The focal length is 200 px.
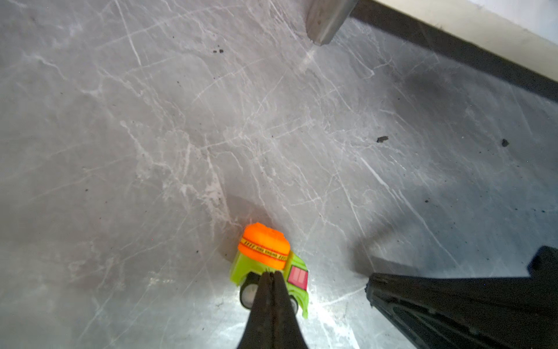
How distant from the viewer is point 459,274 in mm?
164

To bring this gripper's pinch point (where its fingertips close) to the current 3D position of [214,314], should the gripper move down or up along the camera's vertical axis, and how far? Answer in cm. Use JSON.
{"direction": "down", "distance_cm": 3.5}

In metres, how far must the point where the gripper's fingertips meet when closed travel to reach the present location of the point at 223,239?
0.047

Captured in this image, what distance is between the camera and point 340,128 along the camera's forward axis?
15.0 centimetres

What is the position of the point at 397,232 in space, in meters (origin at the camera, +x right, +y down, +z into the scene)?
(0.099, 0.046, 0.154)

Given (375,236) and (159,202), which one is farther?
(375,236)

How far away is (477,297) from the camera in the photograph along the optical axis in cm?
9.4

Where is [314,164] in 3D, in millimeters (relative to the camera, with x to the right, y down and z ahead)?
(31, -4, 144)

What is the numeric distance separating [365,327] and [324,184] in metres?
0.103

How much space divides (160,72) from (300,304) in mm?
158

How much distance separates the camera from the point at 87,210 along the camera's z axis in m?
0.114

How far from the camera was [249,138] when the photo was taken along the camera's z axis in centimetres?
13.6

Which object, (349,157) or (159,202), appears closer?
(159,202)

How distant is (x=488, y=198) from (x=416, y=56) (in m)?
0.135

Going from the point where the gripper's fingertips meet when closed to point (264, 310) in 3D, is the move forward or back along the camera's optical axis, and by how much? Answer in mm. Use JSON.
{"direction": "back", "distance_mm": 26}

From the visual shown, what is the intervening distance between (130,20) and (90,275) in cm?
14.8

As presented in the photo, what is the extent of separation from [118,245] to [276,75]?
145 mm

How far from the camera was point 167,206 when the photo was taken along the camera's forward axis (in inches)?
4.84

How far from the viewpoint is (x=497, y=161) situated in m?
0.179

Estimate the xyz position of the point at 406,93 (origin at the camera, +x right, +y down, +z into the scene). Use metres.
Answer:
(0.113, -0.061, 0.164)

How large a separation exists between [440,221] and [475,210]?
4.0 centimetres

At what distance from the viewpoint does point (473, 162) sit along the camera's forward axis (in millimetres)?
174

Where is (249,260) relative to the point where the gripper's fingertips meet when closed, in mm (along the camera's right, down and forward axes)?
(-12, -4, 15)

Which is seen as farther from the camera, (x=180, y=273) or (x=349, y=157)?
(x=349, y=157)

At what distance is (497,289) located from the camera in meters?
0.094
